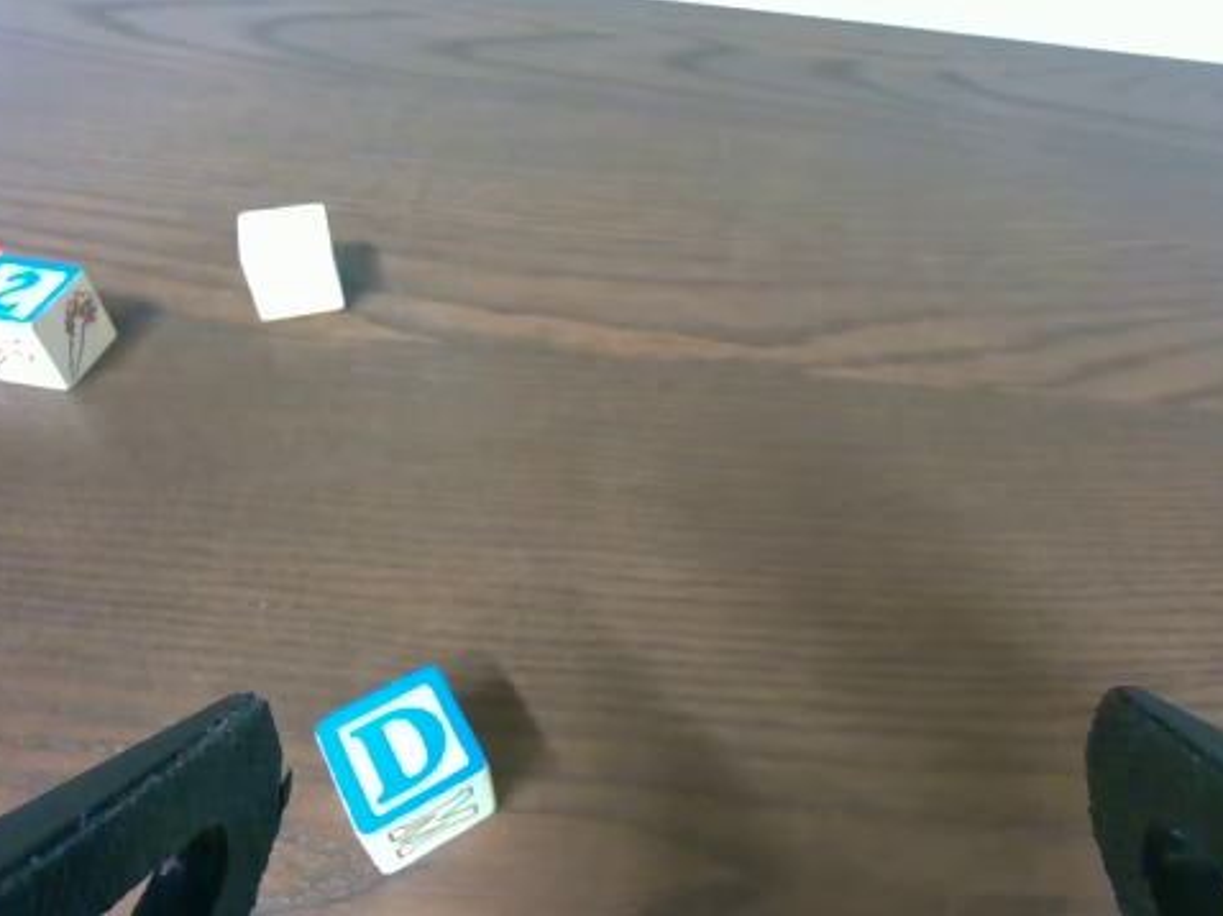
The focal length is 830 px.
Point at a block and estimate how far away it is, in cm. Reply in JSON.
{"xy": [402, 750], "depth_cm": 18.5}
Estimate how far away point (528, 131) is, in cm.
41.6
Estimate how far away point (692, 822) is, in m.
0.210
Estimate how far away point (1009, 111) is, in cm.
48.1
